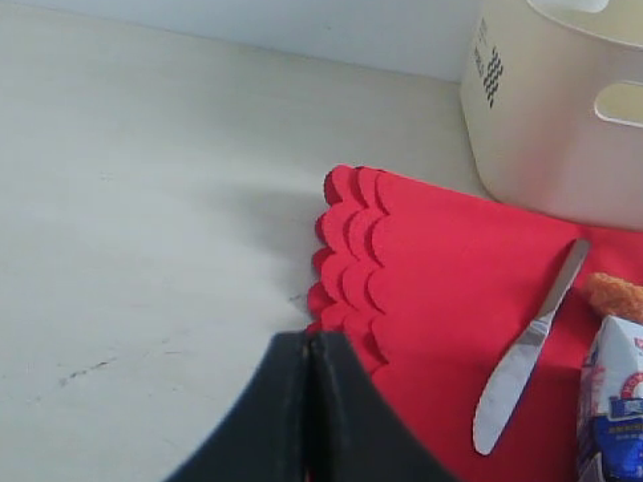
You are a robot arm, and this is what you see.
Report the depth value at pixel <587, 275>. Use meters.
0.442 metres
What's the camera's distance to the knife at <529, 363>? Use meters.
0.366 metres
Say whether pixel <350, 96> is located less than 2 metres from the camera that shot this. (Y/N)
Y
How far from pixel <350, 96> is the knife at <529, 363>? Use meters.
0.334 metres
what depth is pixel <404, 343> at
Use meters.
0.367 metres
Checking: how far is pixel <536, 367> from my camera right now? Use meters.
0.369 metres
